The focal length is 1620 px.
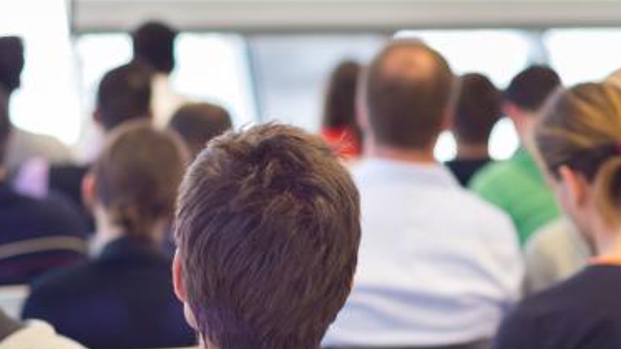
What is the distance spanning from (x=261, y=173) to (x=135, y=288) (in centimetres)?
189

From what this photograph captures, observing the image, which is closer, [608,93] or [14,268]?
[608,93]

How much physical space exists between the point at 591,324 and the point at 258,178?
45.0 inches

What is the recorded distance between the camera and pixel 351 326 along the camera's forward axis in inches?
128

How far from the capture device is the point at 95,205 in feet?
11.2

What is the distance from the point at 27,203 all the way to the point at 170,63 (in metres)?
1.97

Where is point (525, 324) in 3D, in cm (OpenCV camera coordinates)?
(32, 22, 242)

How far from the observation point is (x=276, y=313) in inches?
54.2

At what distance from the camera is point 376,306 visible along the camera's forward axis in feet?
10.6

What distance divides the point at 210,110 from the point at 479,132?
2.71ft

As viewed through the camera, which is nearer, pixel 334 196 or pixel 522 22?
pixel 334 196

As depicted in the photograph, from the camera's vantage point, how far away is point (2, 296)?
133 inches

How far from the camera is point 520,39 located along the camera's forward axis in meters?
13.4

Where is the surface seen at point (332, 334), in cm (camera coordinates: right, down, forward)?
(4, 32, 325)

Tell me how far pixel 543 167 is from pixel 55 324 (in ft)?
3.44

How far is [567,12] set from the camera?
6.94 m

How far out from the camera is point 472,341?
10.7 ft

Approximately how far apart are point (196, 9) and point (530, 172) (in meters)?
2.74

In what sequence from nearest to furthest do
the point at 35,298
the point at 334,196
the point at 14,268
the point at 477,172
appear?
the point at 334,196 < the point at 35,298 < the point at 14,268 < the point at 477,172

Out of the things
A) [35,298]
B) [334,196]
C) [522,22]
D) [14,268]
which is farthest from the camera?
[522,22]

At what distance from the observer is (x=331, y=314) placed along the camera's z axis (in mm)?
1421

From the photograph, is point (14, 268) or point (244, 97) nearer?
point (14, 268)

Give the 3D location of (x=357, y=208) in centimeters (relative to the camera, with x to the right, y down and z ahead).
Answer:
(4, 3, 143)
